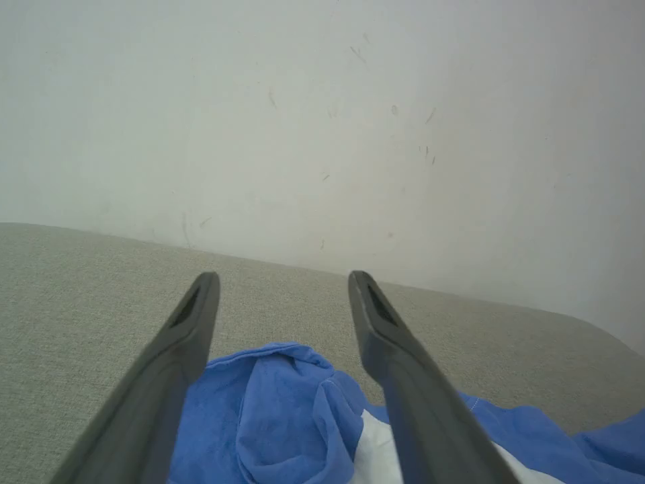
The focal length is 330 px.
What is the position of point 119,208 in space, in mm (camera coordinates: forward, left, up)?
(560, 357, 58)

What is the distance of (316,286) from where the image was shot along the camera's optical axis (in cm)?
43.9

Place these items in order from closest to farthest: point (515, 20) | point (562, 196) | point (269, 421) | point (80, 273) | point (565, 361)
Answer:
point (269, 421) < point (80, 273) < point (565, 361) < point (515, 20) < point (562, 196)

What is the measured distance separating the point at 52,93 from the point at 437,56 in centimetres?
59.9

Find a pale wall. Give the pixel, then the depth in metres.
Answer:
[297, 135], 0.552 metres

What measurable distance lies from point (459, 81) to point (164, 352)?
2.014 ft

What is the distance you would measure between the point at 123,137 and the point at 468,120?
578 millimetres

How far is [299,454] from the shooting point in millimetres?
209

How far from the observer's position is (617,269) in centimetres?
79.3

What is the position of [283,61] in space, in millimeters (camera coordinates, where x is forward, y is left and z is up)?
(496, 59, 276)

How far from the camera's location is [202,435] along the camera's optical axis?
0.724ft

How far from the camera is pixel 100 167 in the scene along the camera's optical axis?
523mm

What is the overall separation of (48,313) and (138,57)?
1.268 feet

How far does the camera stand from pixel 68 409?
211 mm

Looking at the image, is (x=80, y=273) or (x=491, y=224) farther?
(x=491, y=224)

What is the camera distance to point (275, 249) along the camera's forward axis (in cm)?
64.2

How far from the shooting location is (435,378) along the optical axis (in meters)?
0.070
